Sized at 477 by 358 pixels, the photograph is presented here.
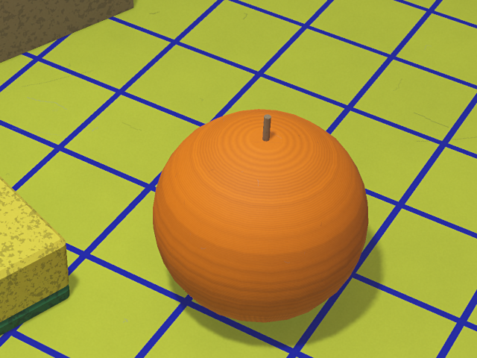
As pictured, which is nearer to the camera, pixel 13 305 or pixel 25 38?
pixel 13 305

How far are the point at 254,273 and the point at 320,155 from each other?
48 millimetres

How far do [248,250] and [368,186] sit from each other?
12.1cm

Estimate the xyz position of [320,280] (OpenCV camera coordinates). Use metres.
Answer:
(0.029, 0.036, 0.426)

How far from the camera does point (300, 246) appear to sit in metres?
0.416

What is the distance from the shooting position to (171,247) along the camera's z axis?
1.412ft

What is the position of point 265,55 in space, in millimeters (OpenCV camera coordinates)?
(13, -60, 589)

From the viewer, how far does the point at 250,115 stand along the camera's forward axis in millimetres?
440

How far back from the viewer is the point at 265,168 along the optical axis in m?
0.419

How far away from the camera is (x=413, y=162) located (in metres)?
0.535

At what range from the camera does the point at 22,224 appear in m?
0.451

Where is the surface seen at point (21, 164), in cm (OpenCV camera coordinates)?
(-9.3, -0.6, 52.3)

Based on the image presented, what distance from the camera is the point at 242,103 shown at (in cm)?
56.1

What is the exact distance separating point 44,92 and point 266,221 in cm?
18.6

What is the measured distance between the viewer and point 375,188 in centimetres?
52.1

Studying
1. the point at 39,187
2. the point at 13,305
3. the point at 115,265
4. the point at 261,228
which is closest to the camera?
the point at 261,228

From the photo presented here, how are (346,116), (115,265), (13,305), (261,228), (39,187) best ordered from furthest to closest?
(346,116) > (39,187) > (115,265) > (13,305) > (261,228)

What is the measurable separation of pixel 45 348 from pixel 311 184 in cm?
11.7

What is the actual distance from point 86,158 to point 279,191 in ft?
0.455

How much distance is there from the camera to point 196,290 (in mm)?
434

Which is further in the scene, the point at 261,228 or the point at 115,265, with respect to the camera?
the point at 115,265

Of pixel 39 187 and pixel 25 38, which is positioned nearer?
pixel 39 187
